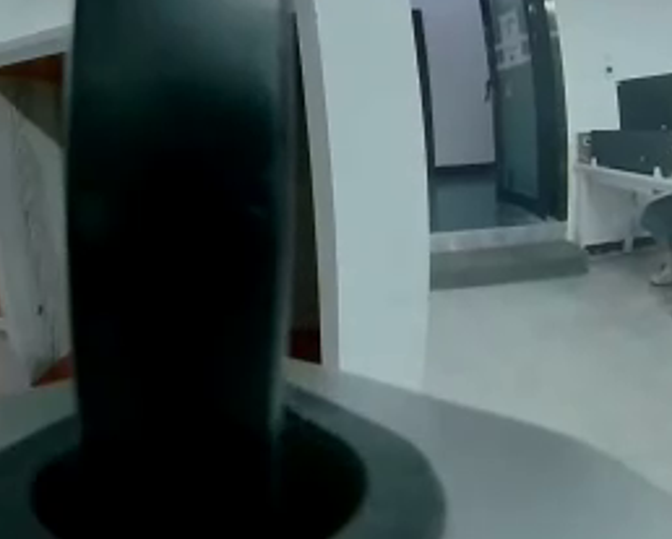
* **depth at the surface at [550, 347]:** 7 feet
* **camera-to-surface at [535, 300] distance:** 8 feet
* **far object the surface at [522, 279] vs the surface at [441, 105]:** The surface at [441, 105]
